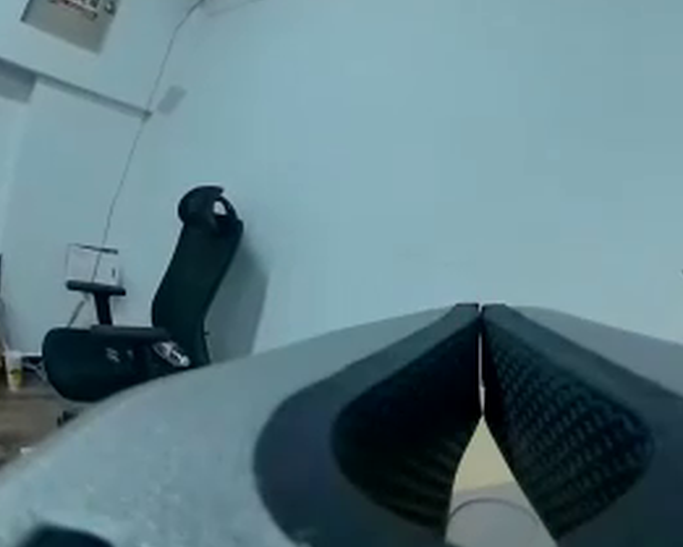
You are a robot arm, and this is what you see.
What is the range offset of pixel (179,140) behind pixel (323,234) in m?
0.70

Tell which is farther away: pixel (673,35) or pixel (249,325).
pixel (249,325)

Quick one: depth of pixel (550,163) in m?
0.96

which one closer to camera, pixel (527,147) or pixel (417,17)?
pixel (527,147)

